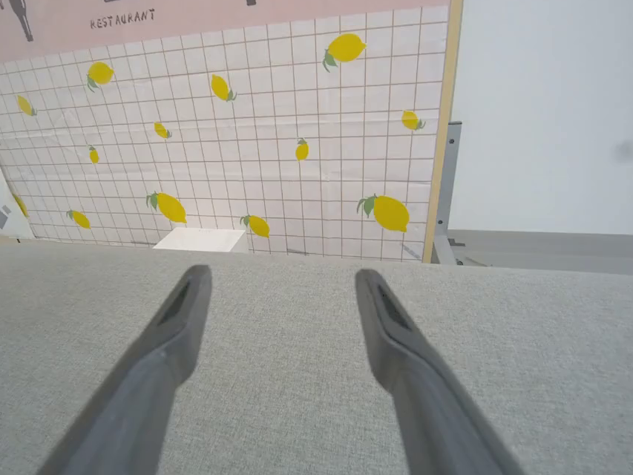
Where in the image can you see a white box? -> <200, 240>
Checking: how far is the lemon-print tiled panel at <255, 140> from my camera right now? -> 865 millimetres
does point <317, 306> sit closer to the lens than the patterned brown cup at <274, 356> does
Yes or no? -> Not visible
